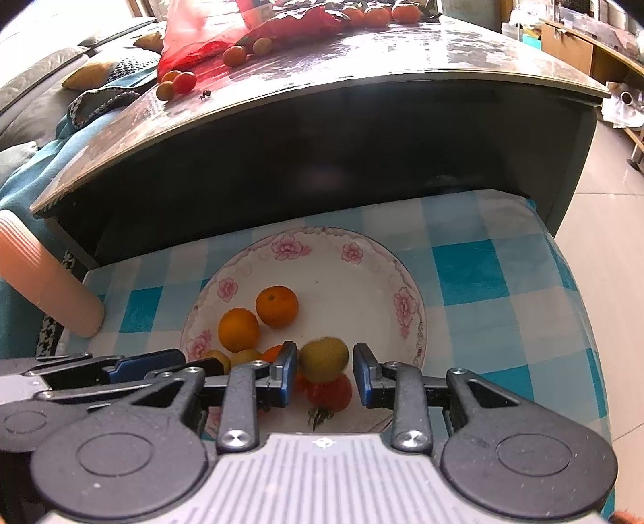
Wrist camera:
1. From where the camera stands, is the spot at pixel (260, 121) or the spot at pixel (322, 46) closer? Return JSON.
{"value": "spot at pixel (260, 121)"}
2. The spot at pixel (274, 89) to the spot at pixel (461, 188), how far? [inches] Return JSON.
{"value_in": 7.5}
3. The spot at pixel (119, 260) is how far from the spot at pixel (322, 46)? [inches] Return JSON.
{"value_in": 15.0}
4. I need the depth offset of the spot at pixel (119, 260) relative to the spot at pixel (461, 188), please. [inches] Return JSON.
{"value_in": 3.7}
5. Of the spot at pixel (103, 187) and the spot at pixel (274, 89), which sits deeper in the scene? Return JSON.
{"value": "spot at pixel (103, 187)"}
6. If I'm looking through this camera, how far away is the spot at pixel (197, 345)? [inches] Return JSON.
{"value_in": 8.7}
